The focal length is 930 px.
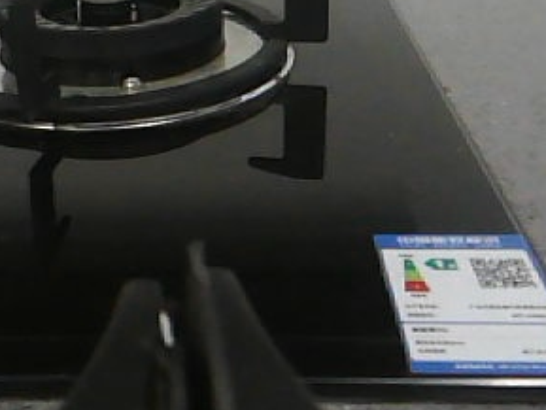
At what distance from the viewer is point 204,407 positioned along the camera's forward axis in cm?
8.9

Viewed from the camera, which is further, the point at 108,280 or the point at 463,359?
the point at 108,280

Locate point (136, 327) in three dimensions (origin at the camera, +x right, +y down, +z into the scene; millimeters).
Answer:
(-14, 13, 98)

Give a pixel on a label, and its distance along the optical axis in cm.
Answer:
(480, 301), 28.1 cm

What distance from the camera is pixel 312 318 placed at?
0.271m

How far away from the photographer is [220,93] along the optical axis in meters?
0.398

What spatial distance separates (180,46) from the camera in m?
0.414

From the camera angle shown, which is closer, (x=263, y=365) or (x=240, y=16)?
(x=263, y=365)

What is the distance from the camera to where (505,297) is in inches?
11.09

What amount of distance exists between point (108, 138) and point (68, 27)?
6.2cm

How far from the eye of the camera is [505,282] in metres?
0.288

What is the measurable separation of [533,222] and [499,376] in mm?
94

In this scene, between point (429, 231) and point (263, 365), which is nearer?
point (263, 365)

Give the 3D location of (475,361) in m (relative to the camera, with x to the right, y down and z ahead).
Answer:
(0.052, 0.040, 0.257)

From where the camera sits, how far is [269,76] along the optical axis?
1.381 feet

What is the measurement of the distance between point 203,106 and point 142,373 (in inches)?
12.18

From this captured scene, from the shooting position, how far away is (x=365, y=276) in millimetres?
290

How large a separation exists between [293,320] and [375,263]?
3.9 cm
